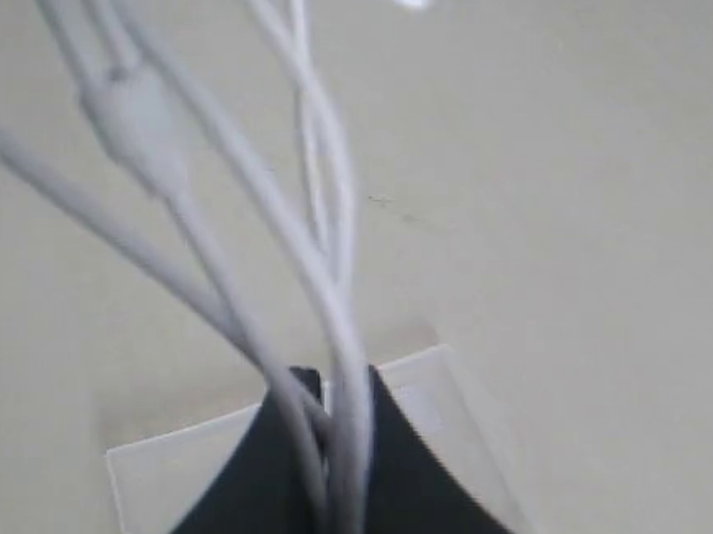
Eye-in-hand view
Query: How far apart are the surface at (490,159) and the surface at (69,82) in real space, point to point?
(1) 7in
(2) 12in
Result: 2
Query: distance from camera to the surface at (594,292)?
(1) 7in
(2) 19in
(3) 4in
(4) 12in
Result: 2
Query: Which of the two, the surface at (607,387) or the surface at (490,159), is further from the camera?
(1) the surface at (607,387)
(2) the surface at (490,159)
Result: 2
